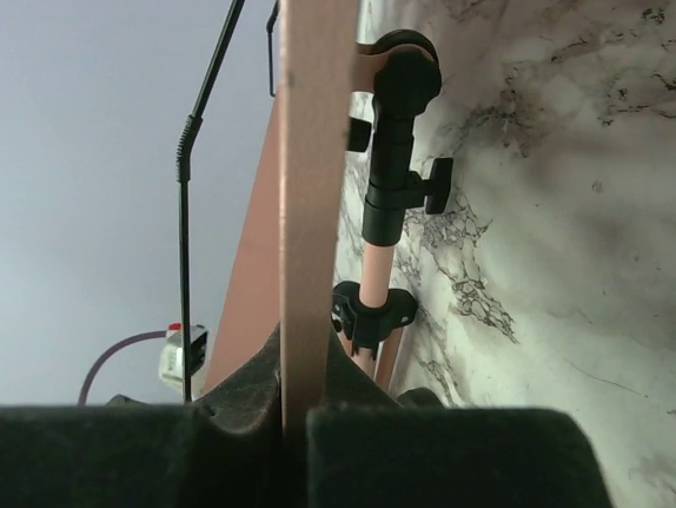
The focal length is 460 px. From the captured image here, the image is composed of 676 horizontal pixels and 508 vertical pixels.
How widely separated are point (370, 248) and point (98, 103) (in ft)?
1.919

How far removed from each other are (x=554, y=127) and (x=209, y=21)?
627 mm

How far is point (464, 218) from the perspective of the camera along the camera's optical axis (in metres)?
0.252

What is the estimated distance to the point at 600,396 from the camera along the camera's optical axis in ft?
0.510

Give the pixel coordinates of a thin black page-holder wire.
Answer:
(186, 213)

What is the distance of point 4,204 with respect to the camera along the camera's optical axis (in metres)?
0.696

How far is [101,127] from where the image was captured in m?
0.685

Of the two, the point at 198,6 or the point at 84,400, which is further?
the point at 84,400

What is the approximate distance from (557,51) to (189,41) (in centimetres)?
62.4

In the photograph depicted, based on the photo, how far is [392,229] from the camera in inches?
10.50

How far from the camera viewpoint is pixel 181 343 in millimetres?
425

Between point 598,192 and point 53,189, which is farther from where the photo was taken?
point 53,189

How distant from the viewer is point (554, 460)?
0.031 m

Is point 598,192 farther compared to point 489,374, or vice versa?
point 489,374

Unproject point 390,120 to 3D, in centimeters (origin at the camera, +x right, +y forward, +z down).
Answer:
(2.6, 23.5, -6.7)

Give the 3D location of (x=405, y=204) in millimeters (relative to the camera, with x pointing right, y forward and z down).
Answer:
(38, 261, -28)

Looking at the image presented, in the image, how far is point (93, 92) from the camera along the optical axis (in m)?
0.667

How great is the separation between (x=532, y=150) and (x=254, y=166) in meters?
0.603
